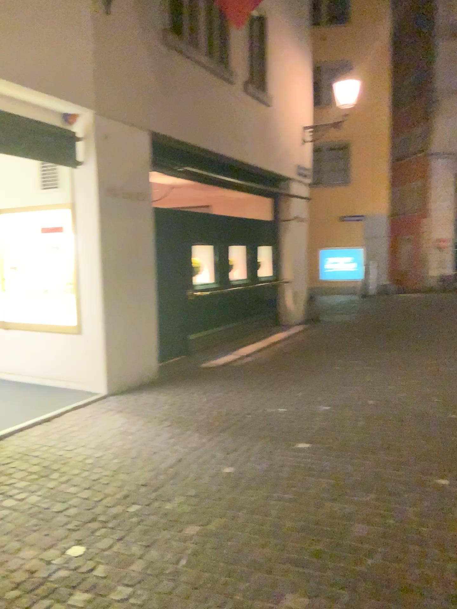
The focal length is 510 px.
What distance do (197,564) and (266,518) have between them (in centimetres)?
55

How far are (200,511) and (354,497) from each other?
97 centimetres

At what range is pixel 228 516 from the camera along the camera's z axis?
3025mm

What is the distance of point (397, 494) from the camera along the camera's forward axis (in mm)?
3180

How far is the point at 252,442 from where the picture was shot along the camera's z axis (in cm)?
423

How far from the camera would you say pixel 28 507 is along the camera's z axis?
3.26 meters

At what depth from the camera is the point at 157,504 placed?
326 centimetres

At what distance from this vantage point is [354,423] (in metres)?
4.48

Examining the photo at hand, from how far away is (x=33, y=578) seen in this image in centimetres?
257

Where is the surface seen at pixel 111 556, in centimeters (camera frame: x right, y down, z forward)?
(-62, 138, 269)

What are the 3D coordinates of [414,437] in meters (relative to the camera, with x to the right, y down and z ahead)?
(1.51, 1.13, 4.09)

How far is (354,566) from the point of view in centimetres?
247

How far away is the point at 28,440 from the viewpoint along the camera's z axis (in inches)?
171

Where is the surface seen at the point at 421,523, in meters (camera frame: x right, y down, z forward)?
(1.09, 1.27, 2.84)
